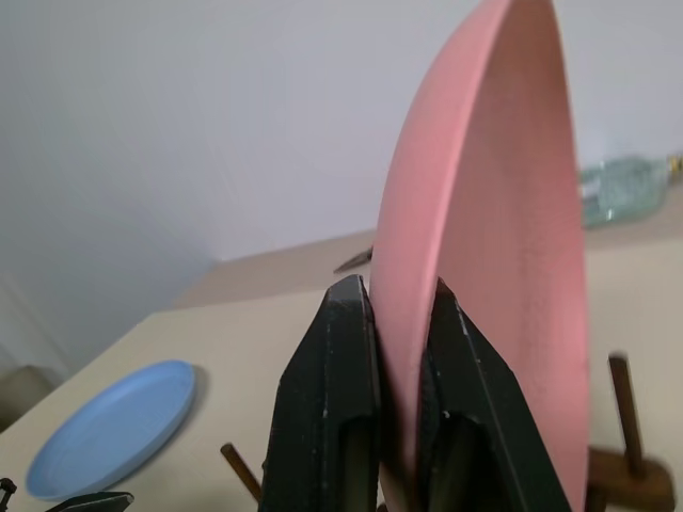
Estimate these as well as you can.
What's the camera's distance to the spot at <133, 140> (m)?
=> The depth is 0.865 meters.
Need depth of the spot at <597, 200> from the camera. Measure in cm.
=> About 49.6 centimeters.
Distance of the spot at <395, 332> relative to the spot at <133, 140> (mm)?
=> Looks like 940 millimeters.
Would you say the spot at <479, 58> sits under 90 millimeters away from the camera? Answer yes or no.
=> yes
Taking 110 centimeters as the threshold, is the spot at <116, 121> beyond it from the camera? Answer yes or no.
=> no
